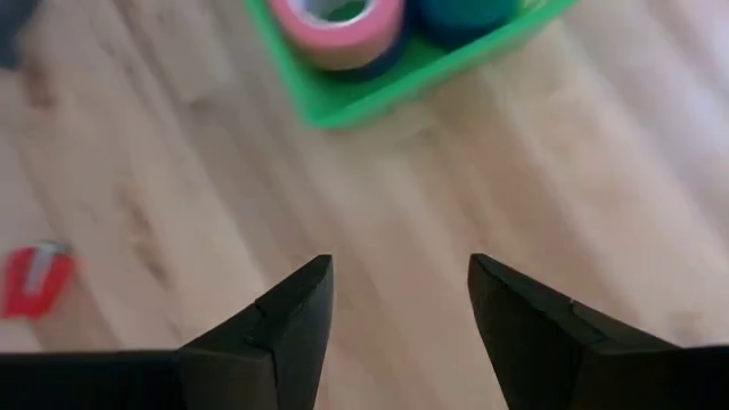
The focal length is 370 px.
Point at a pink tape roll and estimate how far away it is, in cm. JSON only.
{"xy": [340, 44], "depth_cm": 16.3}
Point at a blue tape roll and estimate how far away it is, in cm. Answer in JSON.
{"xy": [457, 22], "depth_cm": 18.0}
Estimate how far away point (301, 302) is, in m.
0.074
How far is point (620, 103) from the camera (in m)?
0.206
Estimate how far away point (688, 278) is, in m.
0.194
